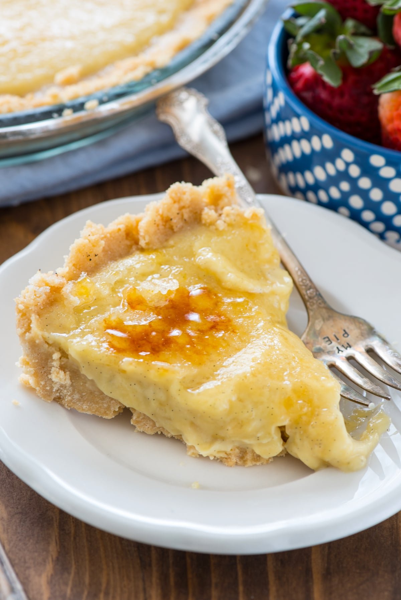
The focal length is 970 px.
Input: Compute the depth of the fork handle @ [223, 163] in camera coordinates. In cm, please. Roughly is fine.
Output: Approximately 38 centimetres
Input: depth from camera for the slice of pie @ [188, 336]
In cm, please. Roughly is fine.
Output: Approximately 30 centimetres
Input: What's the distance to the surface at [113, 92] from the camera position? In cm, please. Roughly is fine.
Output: Approximately 38 centimetres
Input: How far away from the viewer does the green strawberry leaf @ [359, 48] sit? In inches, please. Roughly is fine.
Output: Approximately 14 inches
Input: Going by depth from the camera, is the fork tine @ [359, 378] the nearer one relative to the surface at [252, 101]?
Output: Yep
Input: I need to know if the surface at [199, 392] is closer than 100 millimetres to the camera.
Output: Nope
